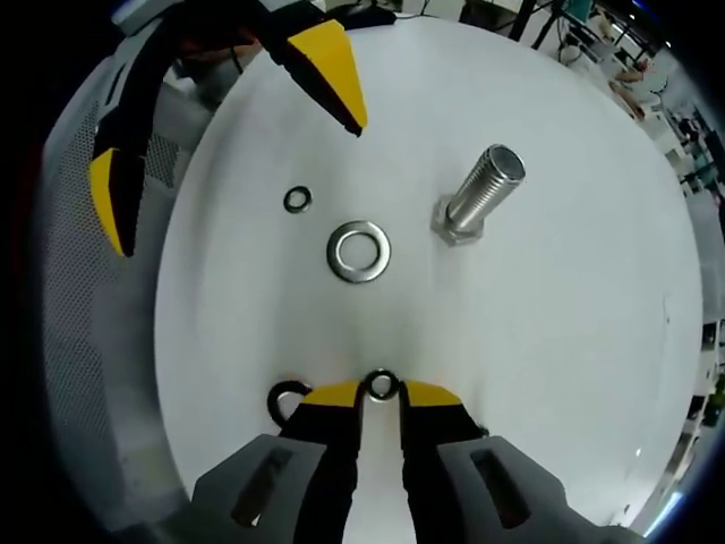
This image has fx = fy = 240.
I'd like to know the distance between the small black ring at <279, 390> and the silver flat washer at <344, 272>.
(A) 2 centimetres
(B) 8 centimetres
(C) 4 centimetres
B

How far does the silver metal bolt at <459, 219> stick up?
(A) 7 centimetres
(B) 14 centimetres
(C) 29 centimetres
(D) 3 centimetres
A

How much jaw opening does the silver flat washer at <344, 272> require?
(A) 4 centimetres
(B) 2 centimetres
A

